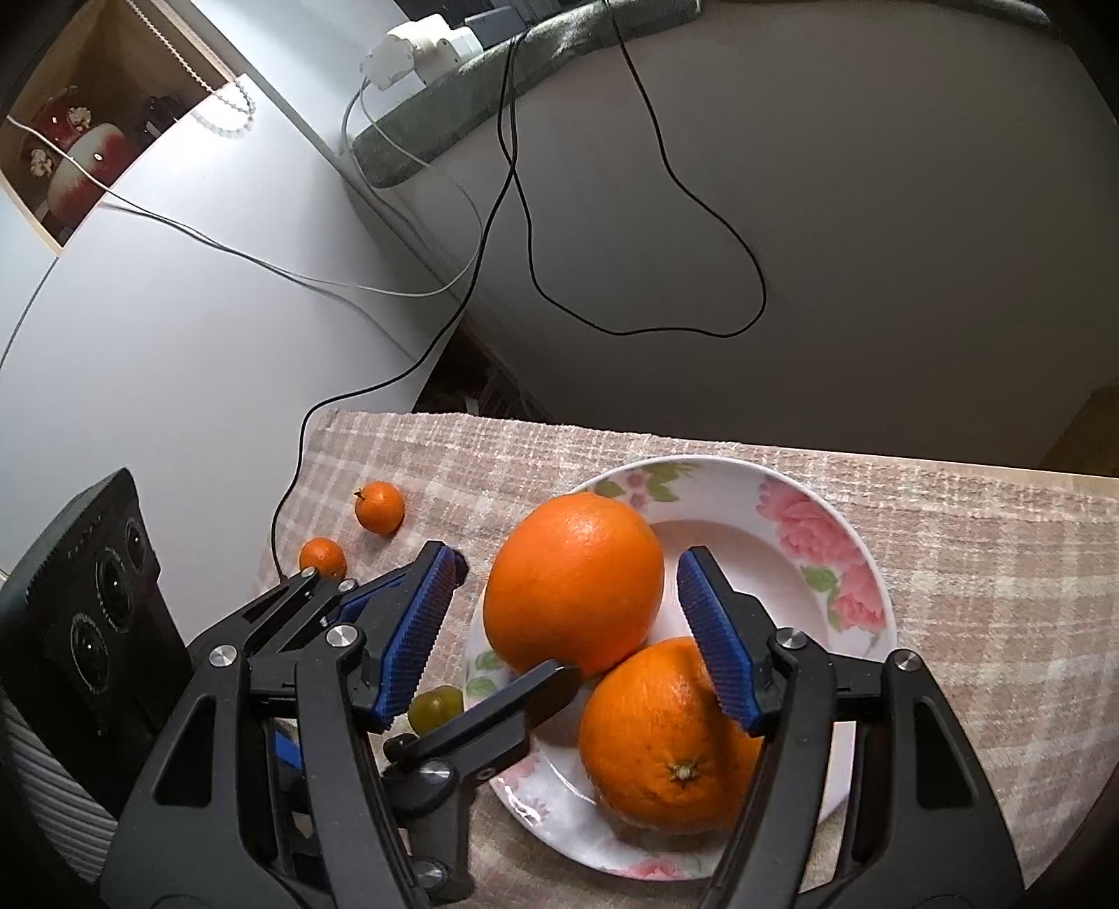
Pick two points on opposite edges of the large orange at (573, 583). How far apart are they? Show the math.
True size ≈ 6.0 cm
Opposite edges: (488, 579), (661, 588)
Size in the image = sqrt((661 - 488)^2 + (588 - 579)^2) = 173 px
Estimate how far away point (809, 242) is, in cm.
33.3
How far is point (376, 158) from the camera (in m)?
0.389
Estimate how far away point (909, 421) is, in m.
0.467
